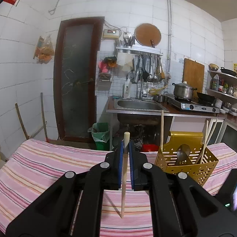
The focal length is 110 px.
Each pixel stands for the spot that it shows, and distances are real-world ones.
- est. distance point (66, 47) to point (77, 28): 315mm.
- nearest to cam (point (211, 121)|point (66, 47)): Point (211, 121).
- point (77, 28) distance to camera: 1095mm.
- depth reading for point (185, 82): 1103mm.
- distance from camera to point (90, 103): 1492mm.
- measured depth of point (85, 73): 1345mm.
